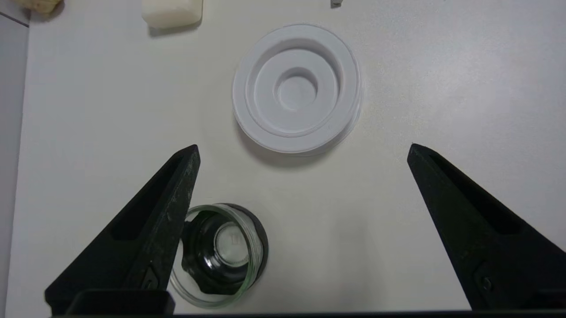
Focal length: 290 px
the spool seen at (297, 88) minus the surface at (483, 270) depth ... 161 millimeters
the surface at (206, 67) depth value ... 286 millimeters
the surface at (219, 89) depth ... 280 millimeters
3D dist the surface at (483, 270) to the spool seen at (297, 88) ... 189 millimeters
